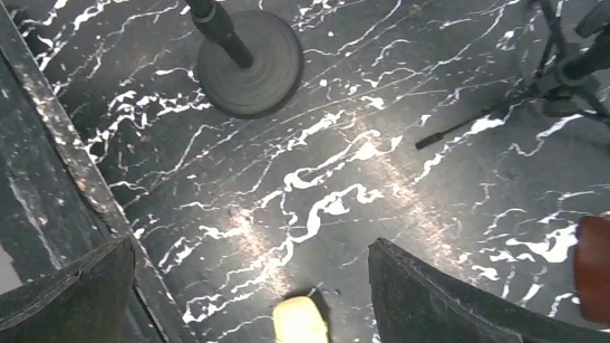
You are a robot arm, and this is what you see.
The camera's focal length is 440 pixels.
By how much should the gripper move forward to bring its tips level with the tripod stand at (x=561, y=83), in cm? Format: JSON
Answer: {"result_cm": 18.1}
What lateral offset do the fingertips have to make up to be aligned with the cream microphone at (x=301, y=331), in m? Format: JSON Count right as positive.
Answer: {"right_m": 0.045}
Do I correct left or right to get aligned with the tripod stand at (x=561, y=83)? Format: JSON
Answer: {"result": "right"}
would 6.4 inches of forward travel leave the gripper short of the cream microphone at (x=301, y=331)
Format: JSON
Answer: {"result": false}
